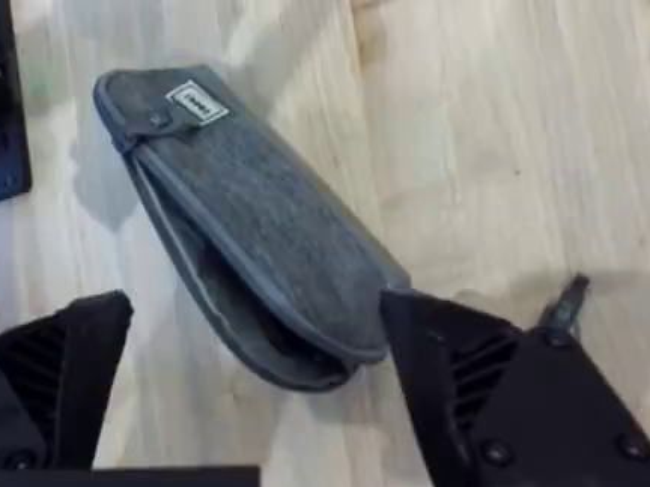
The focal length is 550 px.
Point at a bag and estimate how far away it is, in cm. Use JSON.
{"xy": [261, 211], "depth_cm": 28.0}
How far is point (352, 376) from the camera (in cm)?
33.9
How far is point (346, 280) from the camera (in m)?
0.274
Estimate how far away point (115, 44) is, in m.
0.420
